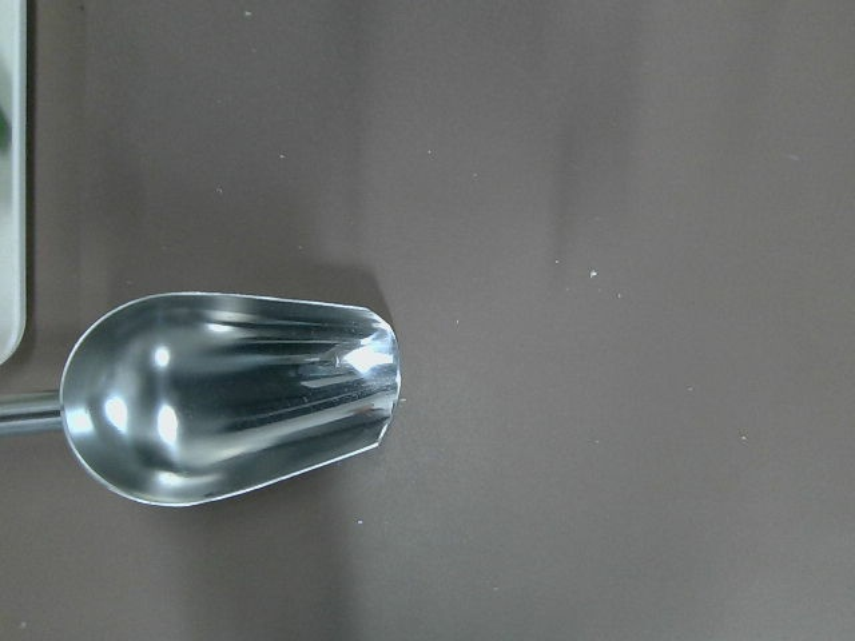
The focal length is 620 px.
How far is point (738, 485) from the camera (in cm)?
32.9
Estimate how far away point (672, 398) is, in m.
0.319
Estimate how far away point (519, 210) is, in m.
0.299
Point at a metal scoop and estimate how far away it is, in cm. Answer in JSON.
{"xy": [227, 399], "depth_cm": 29.0}
